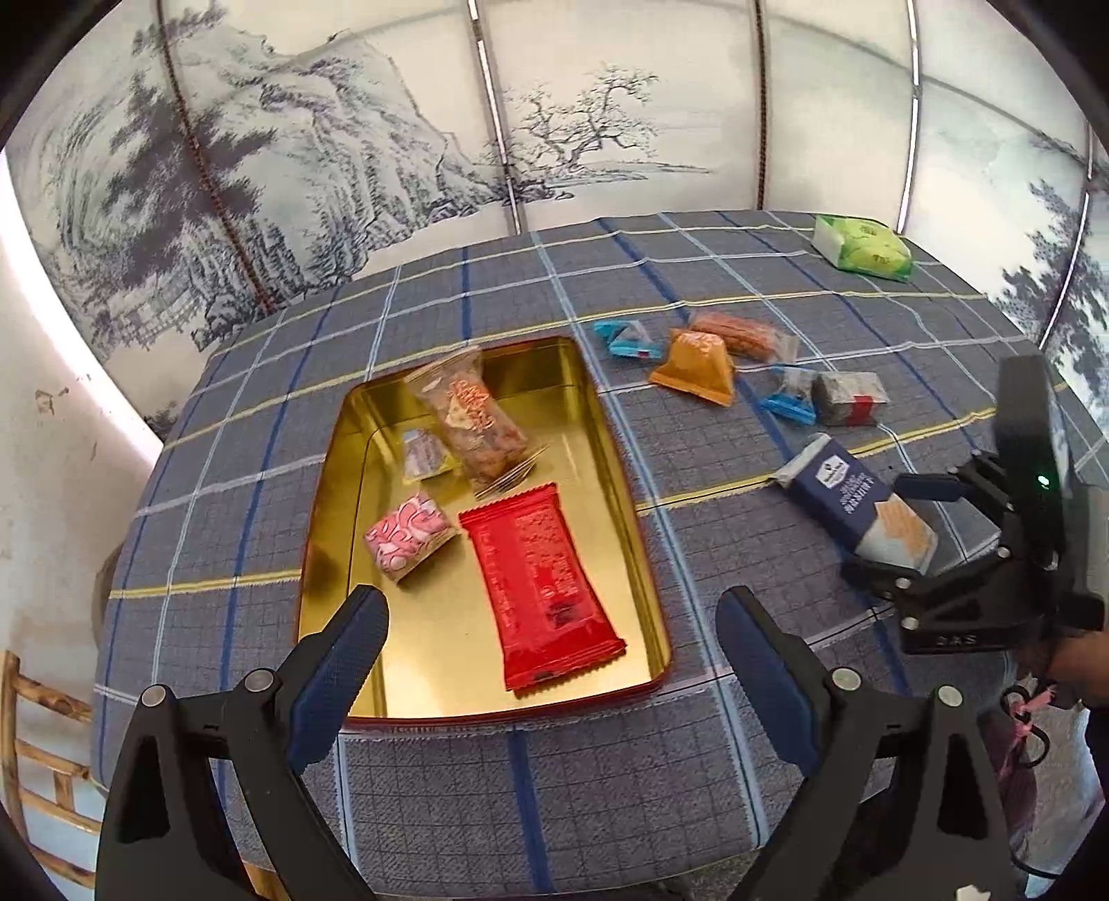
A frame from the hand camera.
Operator: Would the long red foil wrapper at x=541, y=590 need a longer hook than the painted landscape screen at x=347, y=139 to pull it in to the camera?
Robot: No
Operator: Suppose a person claims the long red foil wrapper at x=541, y=590 is closer to the lens than the painted landscape screen at x=347, y=139. Is that person right or wrong?
Robot: Right
Operator: In a horizontally flipped copy of this photo, which side would the long red foil wrapper at x=541, y=590 be on compared with the painted landscape screen at x=347, y=139, left or right?
Robot: Left
Operator: Suppose a straight sweep across the picture passes the painted landscape screen at x=347, y=139 and then the long red foil wrapper at x=541, y=590. Does it end on the left or right side?
Robot: Right
